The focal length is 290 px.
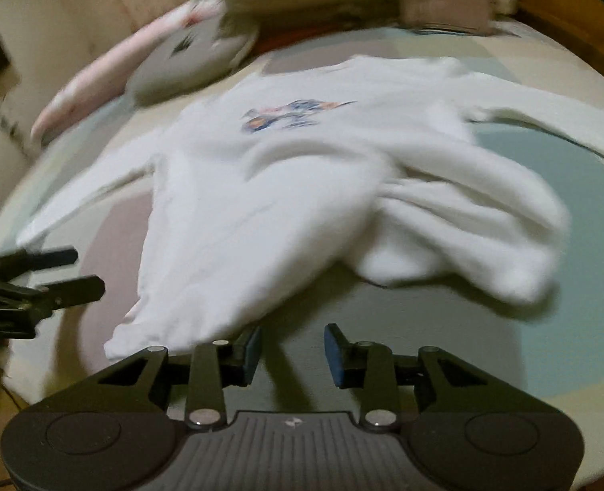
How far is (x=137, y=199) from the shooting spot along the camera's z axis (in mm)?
326

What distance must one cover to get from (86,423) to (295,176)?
17.2 centimetres

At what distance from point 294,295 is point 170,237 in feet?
0.454

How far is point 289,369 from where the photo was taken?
0.162 m

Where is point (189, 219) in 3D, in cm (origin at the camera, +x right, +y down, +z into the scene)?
(-10.3, -2.4, 26.1)

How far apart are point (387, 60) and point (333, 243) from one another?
362 millimetres

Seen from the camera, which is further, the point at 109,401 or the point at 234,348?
the point at 234,348

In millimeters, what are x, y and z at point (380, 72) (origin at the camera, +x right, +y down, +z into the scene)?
(108, -238, 350)

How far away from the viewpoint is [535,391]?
0.369ft

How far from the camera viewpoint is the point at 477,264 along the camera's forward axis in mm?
150

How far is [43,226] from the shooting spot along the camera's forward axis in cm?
39.1

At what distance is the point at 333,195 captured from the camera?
0.168 m

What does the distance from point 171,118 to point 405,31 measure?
0.503 metres

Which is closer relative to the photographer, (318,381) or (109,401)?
(109,401)

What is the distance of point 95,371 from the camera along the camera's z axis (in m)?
0.191

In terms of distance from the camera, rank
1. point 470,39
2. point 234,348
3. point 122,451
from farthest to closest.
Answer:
point 470,39 → point 234,348 → point 122,451

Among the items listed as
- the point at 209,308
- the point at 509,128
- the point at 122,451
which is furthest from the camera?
the point at 509,128

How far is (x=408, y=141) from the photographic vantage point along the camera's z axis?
17.7 centimetres

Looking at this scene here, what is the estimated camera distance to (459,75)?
30.8 cm

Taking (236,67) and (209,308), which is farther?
(236,67)

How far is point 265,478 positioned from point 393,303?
0.147 m

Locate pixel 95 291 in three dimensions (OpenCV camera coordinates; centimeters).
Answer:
(-14.2, 3.0, 16.8)

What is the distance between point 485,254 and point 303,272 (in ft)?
0.352
